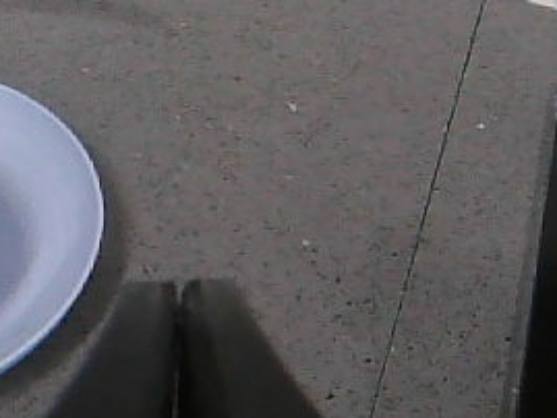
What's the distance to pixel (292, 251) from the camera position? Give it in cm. About 51.9 cm.
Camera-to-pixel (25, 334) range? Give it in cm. Around 44.3 cm.
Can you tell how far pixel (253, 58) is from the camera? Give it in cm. 62.6 cm, roughly.
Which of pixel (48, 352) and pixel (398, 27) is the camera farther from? The farther one is pixel (398, 27).
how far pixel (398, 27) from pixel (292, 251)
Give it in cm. 21.5 cm
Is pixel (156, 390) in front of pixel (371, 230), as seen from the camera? yep
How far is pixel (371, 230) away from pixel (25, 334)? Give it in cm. Around 18.7 cm.
